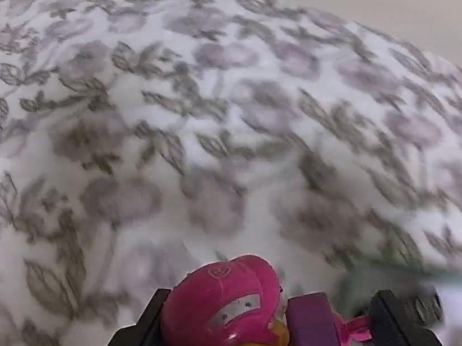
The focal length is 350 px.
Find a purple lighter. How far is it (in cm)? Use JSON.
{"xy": [315, 341], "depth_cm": 9.0}
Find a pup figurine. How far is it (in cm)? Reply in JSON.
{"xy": [221, 328], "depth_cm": 8.2}
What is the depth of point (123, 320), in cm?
22.0
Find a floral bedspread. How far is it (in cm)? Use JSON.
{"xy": [72, 141], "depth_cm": 27.1}
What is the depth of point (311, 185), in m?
0.288
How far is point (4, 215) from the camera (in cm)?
23.2
